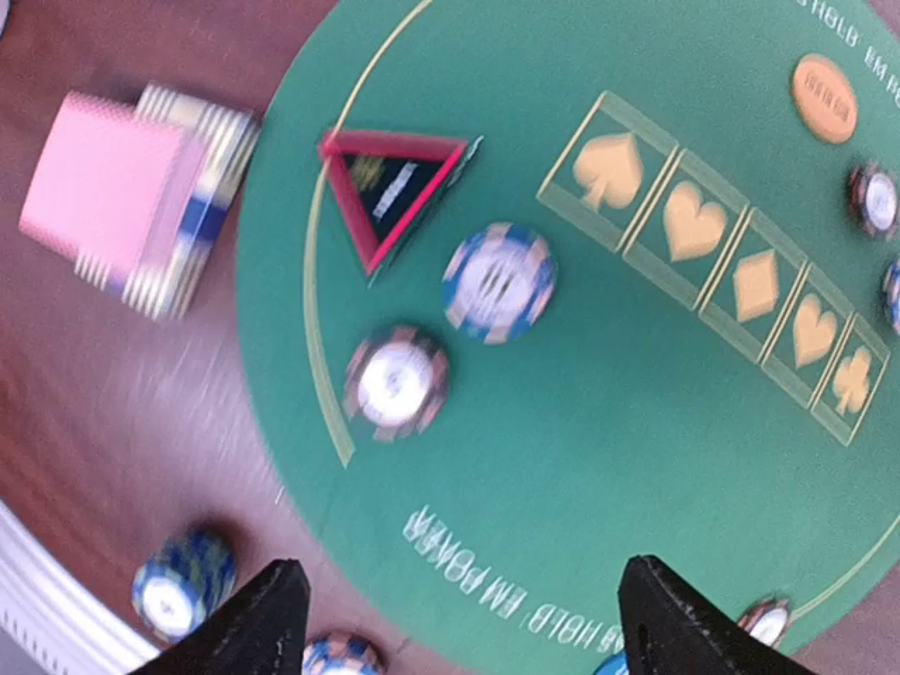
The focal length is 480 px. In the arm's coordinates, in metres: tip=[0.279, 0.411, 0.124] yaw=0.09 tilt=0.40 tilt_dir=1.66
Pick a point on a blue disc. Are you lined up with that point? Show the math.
Blue disc: at (501, 270)
Where the gripper would land: (463, 457)
Error right in the image ≈ 0.016 m
Error up in the image ≈ 0.077 m
Image right, in the arm's axes = (cos(yaw), sin(yaw)) = (cos(0.09), sin(0.09)) = (0.996, 0.090)
Image up, in the arm's axes = (-sin(yaw), cos(yaw)) = (-0.090, 0.996)
Move = error right · image right + error up · image up = 0.016 · (0.996, 0.090) + 0.077 · (-0.090, 0.996) = (0.009, 0.078) m
New position = tip + move = (0.279, 0.411) + (0.009, 0.078) = (0.288, 0.489) m
Distance to move = √(0.009² + 0.078²) = 0.079 m
Lined up (within 0.02 m)? 0.079 ≥ 0.02, so no
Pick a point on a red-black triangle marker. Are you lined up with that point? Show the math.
Red-black triangle marker: at (386, 176)
Where the gripper would land: (463, 457)
Error right in the image ≈ -0.029 m
Error up in the image ≈ 0.116 m
Image right, in the arm's axes = (cos(yaw), sin(yaw)) = (cos(0.09), sin(0.09)) = (0.996, 0.090)
Image up, in the arm's axes = (-sin(yaw), cos(yaw)) = (-0.090, 0.996)
Move = error right · image right + error up · image up = -0.029 · (0.996, 0.090) + 0.116 · (-0.090, 0.996) = (-0.039, 0.113) m
New position = tip + move = (0.279, 0.411) + (-0.039, 0.113) = (0.240, 0.524) m
Distance to move = √((-0.039)² + 0.113²) = 0.120 m
Lined up (within 0.02 m)? 0.120 ≥ 0.02, so no
